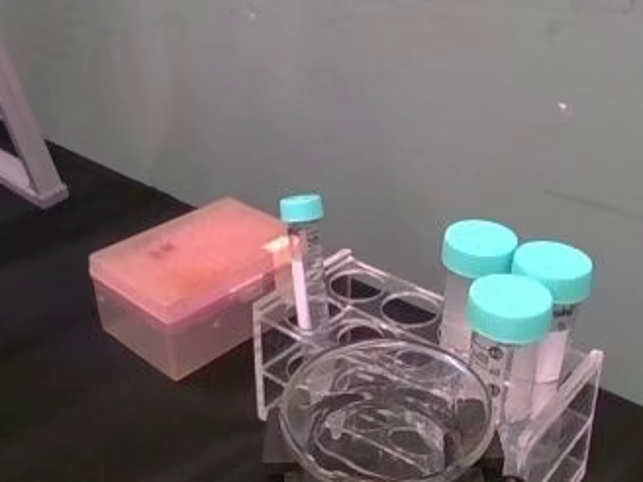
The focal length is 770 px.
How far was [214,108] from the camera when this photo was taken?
1.064 metres

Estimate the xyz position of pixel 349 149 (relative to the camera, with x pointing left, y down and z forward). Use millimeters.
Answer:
(-34, -110, 920)

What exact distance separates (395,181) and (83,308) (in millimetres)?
451

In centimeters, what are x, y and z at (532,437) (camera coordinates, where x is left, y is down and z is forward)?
(-8.9, 8.2, 33.4)

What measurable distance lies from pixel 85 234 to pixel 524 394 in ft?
1.332

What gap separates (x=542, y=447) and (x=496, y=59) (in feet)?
1.542

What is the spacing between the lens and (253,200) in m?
1.084

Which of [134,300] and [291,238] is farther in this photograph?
[134,300]

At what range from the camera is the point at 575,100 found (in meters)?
0.701

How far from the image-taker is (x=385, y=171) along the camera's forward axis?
35.29 inches

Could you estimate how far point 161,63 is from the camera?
110.3cm

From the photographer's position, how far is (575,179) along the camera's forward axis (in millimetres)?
736

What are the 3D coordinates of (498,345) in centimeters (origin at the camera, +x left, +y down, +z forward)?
(-7.2, 4.2, 32.0)

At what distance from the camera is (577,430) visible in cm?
38.3

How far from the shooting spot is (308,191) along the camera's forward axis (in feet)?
3.277

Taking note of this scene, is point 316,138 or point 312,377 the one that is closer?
point 312,377

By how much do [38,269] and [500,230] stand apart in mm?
364

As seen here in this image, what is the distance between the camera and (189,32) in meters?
1.033

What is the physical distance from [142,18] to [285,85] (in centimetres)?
28.9

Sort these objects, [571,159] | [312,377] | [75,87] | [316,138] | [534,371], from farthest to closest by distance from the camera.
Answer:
[75,87] → [316,138] → [571,159] → [534,371] → [312,377]

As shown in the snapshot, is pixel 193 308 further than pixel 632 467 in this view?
Yes

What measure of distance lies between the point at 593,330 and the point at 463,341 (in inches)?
18.54

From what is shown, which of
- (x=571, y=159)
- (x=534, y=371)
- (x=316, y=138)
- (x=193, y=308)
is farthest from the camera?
(x=316, y=138)
